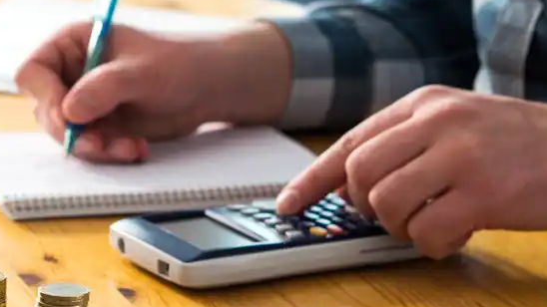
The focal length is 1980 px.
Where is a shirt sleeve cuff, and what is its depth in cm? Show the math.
Pixel: (307, 74)
Edges: (302, 17), (312, 128)
Apparent size = sqrt((312 - 302)**2 + (128 - 17)**2) = 111 px
Actual size ~ 7.5 cm
Distance = focal length * actual size / apparent size = 1980 * 7.5 / 111 = 133.8 cm
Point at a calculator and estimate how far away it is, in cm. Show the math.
Pixel: (254, 243)
Edges: (112, 243), (412, 243)
Apparent size = 412 - 112 = 300 px
Actual size ~ 16.0 cm
Distance = focal length * actual size / apparent size = 1980 * 16.0 / 300 = 105.6 cm
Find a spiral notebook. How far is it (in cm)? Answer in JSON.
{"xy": [125, 188], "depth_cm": 115.5}
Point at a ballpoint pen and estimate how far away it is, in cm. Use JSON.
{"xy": [98, 37], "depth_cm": 127.0}
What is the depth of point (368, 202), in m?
1.082
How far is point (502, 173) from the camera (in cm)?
106.0
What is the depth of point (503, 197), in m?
1.061
